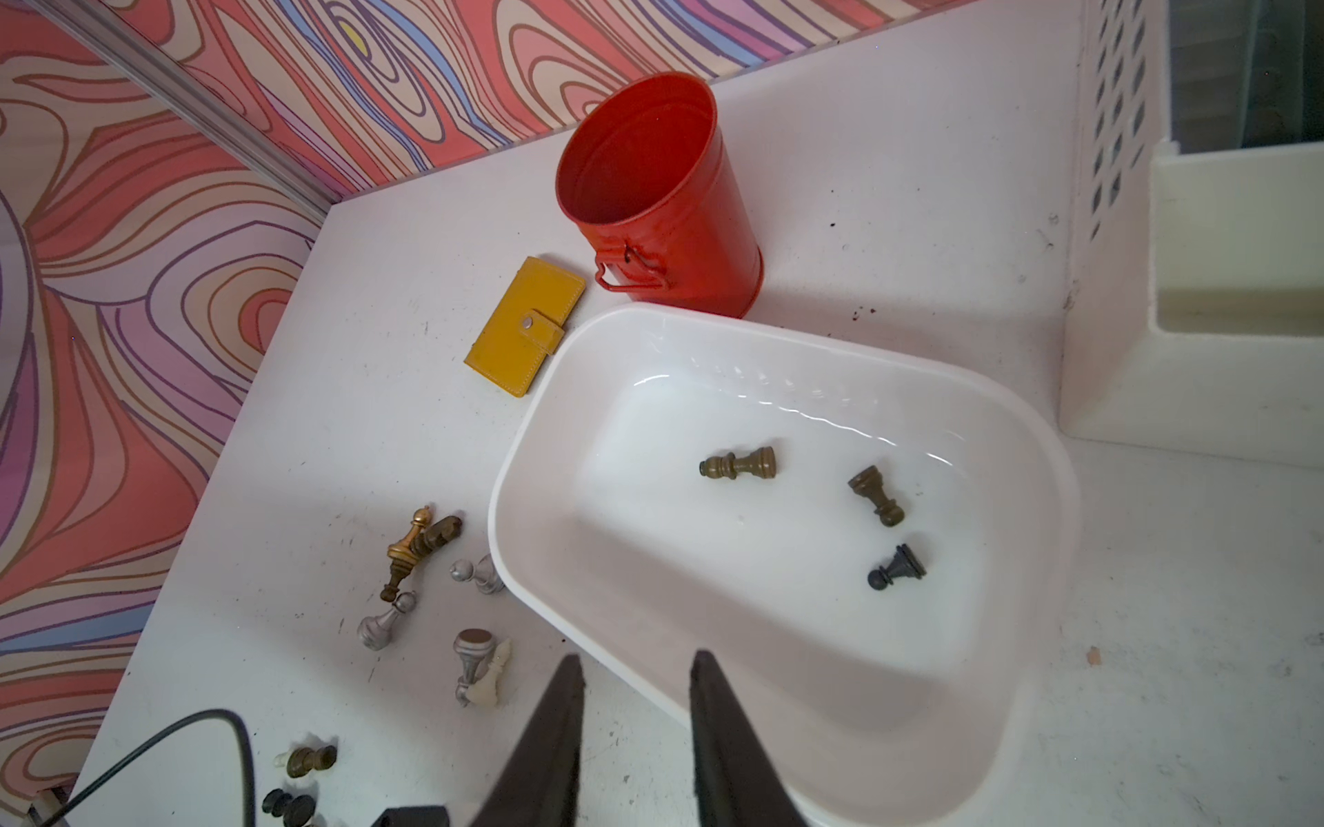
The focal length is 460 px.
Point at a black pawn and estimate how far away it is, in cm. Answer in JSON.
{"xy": [903, 566], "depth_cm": 22.1}
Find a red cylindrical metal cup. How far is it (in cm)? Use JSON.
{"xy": [645, 179], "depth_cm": 30.5}
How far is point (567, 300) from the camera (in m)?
0.38
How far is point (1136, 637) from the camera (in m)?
0.19
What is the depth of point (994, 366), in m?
0.24
